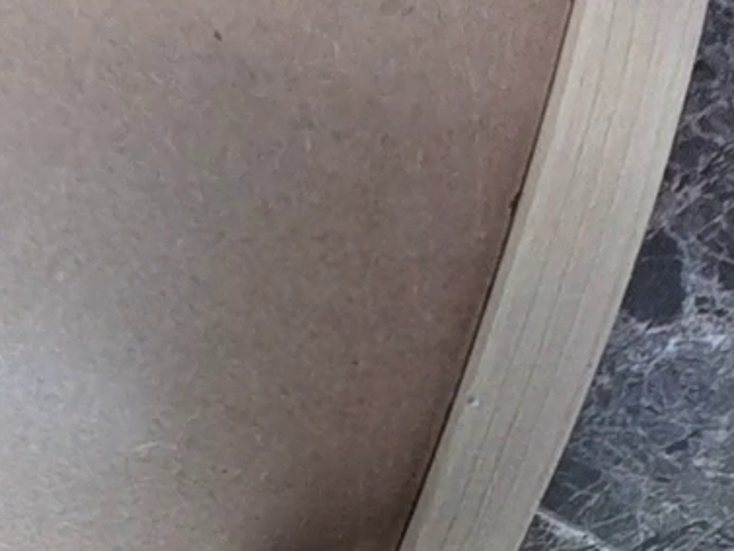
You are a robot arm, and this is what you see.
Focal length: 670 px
the surface at (34,485) observed depth	95 mm
the surface at (440,380) observed depth	96 mm
the surface at (495,374) observed depth	91 mm
the surface at (479,339) observed depth	93 mm
the surface at (415,466) observed depth	99 mm
the surface at (536,330) observed depth	90 mm
